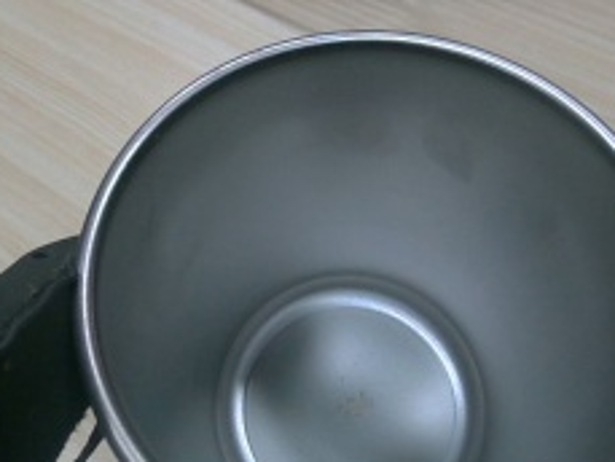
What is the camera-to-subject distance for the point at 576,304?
0.309 ft

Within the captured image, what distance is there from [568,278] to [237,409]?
67mm

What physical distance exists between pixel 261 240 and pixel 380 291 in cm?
3.0

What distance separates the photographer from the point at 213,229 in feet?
0.344

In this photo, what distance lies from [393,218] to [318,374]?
36mm

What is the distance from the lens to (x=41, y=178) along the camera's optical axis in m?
0.236

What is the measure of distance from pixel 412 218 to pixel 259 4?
8.06 inches

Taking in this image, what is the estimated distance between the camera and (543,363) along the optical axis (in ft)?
0.322

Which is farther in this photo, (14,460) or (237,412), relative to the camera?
(237,412)

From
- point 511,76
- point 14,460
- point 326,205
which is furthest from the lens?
point 326,205

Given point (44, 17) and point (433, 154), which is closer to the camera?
point (433, 154)

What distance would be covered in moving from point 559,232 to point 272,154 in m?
0.051

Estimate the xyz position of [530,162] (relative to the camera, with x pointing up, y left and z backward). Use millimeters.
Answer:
(12, -37, -97)

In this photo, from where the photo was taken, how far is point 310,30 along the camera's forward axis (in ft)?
0.893

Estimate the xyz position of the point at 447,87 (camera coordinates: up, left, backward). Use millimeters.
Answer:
(24, -24, -98)

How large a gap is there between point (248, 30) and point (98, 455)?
19.1 centimetres

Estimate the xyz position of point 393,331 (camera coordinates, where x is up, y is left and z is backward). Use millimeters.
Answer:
(-21, -18, -125)

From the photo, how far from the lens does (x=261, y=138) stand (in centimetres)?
10.2

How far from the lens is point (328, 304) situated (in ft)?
0.421

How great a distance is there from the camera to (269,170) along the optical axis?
0.107m

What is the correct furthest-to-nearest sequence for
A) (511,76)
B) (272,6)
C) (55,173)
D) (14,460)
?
(272,6) > (55,173) > (511,76) > (14,460)

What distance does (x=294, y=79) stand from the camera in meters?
0.098
